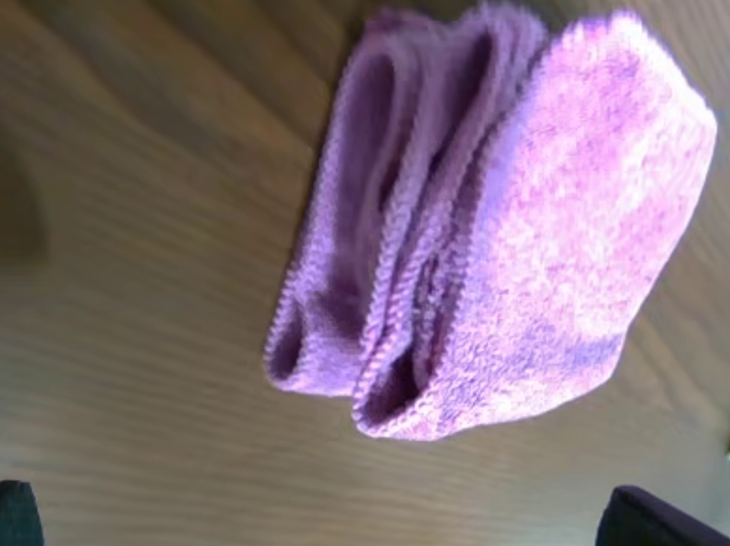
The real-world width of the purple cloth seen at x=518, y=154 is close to 9.2cm.
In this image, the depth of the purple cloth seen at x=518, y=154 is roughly 14.2cm.
